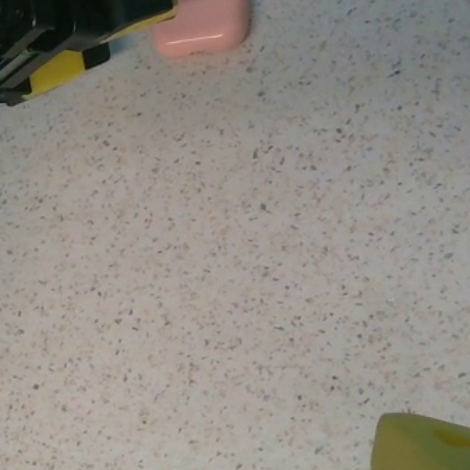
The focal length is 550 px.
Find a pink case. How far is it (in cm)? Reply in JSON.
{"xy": [211, 23], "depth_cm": 31.6}
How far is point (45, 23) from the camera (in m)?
0.217
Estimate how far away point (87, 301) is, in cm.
34.1
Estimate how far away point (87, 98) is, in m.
0.362
